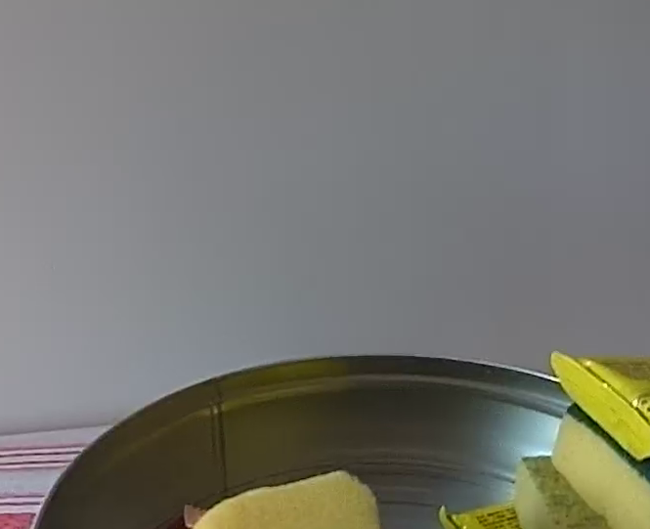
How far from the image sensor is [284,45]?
0.35 metres

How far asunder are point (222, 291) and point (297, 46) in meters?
0.16

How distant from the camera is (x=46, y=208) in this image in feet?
1.09

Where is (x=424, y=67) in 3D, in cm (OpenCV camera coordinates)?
(7.2, -12.8, 37.7)

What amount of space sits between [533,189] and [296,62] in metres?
0.19

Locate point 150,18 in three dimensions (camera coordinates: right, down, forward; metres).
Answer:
(-0.092, -0.150, 0.327)

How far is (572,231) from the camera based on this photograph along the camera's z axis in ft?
1.42

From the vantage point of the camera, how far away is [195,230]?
0.36 m

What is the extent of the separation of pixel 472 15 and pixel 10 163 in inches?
12.40

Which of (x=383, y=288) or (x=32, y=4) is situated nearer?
(x=32, y=4)

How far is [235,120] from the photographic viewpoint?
0.35 meters

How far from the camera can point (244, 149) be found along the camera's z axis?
14.08 inches

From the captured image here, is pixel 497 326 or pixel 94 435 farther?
pixel 497 326

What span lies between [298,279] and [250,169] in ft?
0.25

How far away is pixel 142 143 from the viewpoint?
0.34 m

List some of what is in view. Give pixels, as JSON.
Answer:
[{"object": "round metal tin", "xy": [340, 402]}, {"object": "yellow packet", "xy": [644, 396]}]

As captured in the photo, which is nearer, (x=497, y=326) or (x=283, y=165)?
(x=283, y=165)

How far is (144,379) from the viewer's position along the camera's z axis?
14.46 inches
